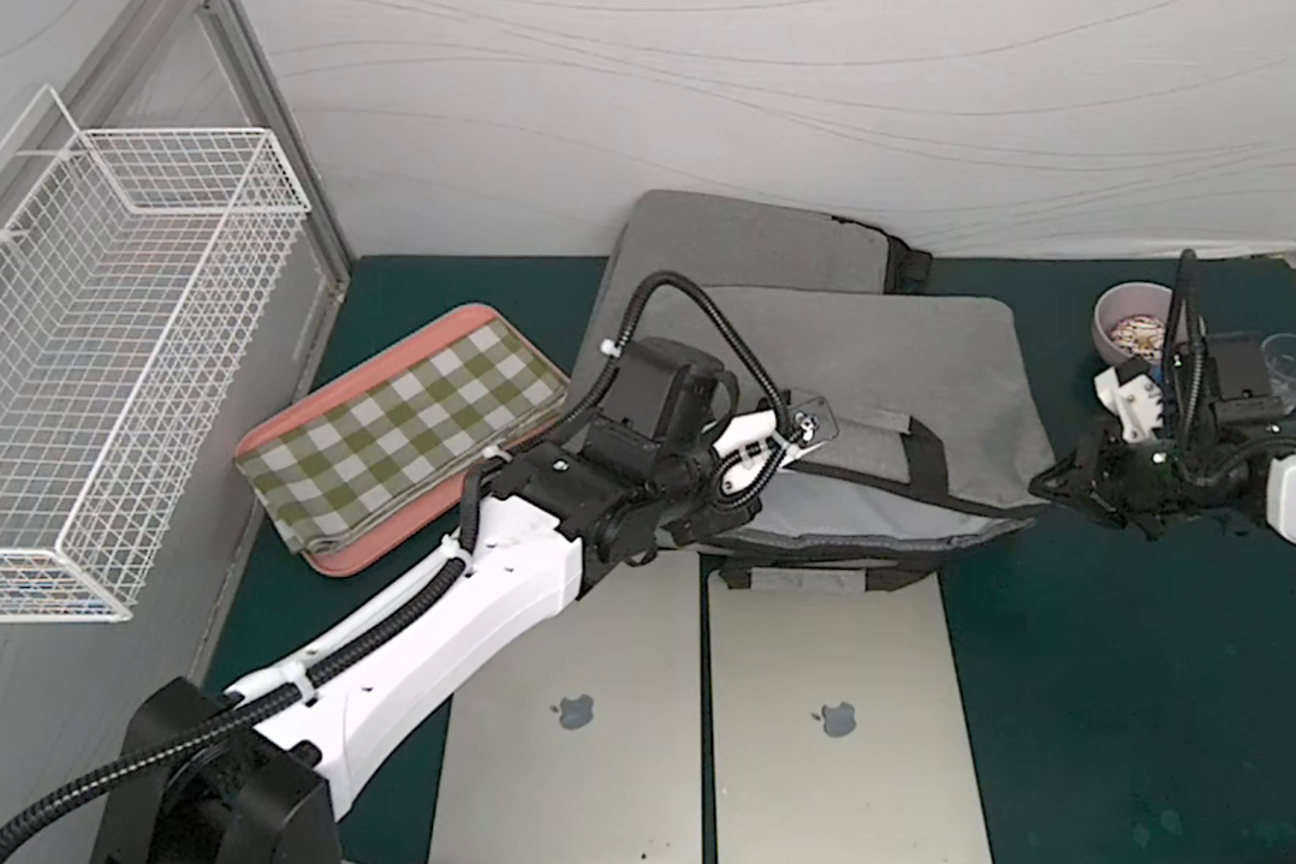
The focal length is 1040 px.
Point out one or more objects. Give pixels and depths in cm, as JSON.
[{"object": "clear plastic cup", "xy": [1288, 361], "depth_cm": 109.7}, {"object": "green checkered cloth", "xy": [334, 474], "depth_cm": 104.1}, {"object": "white wire basket", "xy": [16, 427], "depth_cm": 69.7}]
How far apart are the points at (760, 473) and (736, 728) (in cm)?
29.3
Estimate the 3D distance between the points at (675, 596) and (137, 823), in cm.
54.6
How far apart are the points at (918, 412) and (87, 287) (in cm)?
66.1
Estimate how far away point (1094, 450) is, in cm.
81.8
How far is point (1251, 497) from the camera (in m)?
0.680
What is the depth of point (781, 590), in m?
0.919
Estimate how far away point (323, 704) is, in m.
0.453
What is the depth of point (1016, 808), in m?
0.840
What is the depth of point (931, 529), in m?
0.917
